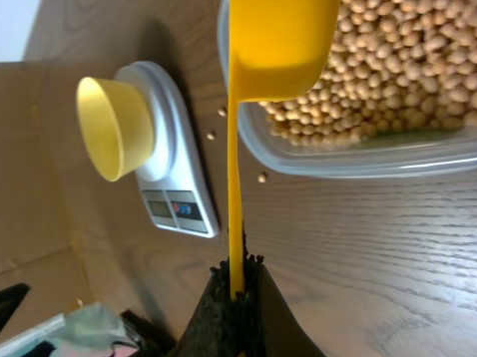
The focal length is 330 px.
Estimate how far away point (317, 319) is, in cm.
30.1
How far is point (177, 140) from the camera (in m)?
0.36
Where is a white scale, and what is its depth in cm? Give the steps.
Pixel: (172, 186)
Edges: (139, 62), (185, 232)
Span in the image = √((185 - 139)² + (232 - 62)²) = 176 px
Real span ≈ 21.4 cm
Depth = focal length × real span / span in the image = 330 × 21.4 / 176 = 40.1 cm
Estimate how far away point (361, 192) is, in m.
0.23
